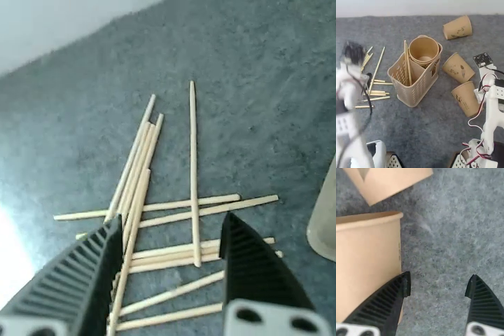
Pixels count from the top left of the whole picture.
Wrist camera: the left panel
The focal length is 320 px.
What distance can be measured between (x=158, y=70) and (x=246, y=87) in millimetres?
104

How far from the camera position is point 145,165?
31.1 centimetres

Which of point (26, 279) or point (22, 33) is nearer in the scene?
point (26, 279)

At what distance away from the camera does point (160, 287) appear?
0.27 metres

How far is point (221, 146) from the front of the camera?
0.980 feet

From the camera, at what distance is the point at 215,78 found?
329 mm

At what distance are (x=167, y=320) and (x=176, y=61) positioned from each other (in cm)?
26.2

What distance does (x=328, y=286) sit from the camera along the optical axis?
234mm

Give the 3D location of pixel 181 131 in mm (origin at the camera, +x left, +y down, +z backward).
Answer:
(-14, -36, -319)

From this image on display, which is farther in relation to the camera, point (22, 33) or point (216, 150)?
point (22, 33)

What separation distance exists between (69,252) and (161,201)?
197 mm

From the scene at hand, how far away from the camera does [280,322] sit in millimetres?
73

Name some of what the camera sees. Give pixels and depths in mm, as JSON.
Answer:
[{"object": "loose chopsticks", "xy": [141, 175], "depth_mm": 307}]

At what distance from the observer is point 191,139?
0.31 meters

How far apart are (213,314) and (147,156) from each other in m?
0.15

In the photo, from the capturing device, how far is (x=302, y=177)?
266 millimetres

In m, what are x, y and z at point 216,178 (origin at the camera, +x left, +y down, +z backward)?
(-0.044, 0.009, -0.289)

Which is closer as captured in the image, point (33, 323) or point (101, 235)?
point (33, 323)
